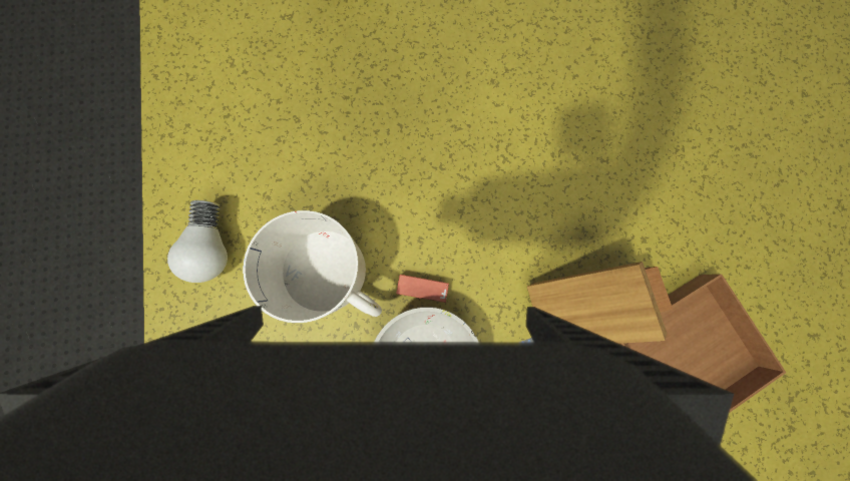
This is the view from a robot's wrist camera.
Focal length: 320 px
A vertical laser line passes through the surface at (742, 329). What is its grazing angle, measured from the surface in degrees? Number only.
1
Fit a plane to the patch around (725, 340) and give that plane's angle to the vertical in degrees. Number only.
90
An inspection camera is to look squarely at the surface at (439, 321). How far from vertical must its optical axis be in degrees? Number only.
63
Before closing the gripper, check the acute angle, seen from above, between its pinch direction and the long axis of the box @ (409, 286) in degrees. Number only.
10
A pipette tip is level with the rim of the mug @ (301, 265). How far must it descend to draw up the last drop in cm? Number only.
7
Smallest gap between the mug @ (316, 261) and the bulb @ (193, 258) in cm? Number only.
5
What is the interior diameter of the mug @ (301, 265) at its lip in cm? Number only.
9
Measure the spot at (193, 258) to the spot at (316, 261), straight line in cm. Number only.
11
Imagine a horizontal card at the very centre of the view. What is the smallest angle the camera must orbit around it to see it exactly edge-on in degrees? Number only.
81
